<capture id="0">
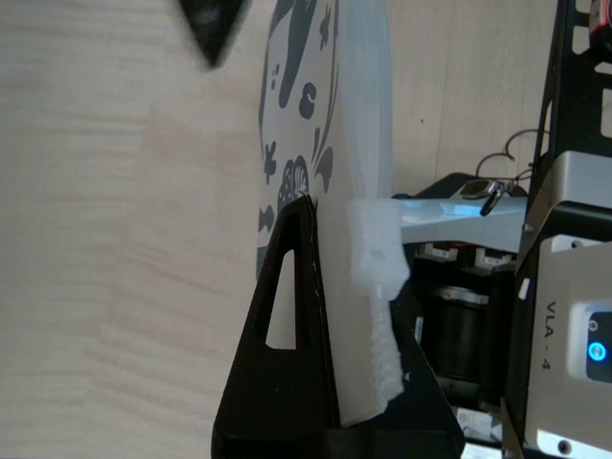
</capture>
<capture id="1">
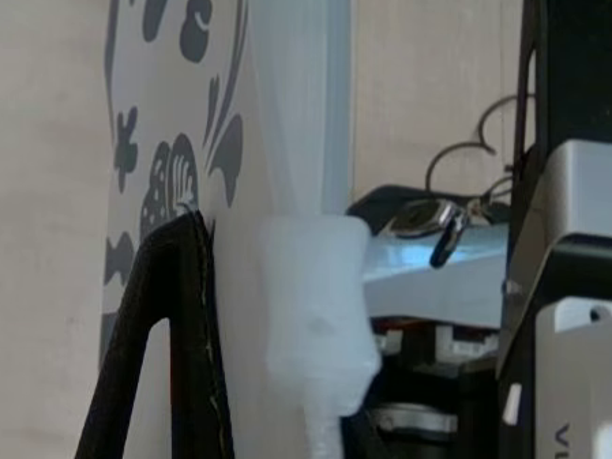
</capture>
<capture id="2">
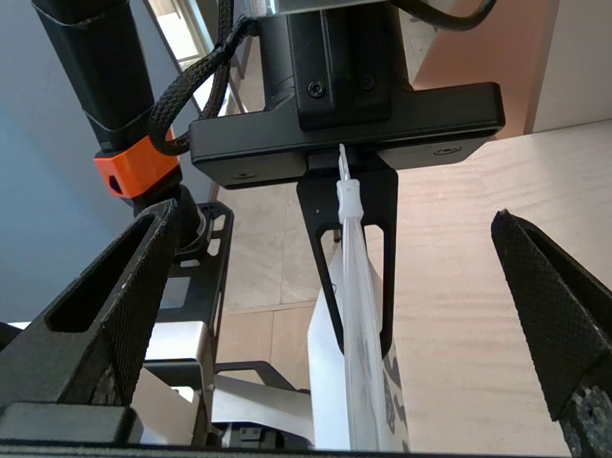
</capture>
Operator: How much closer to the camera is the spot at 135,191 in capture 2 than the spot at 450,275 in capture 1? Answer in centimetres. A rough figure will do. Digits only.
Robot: 35
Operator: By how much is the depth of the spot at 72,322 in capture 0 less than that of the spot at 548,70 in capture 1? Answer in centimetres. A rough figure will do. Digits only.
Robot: 28
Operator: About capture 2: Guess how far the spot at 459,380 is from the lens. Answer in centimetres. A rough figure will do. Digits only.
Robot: 27
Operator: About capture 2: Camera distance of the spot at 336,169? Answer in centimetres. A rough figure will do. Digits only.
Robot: 15
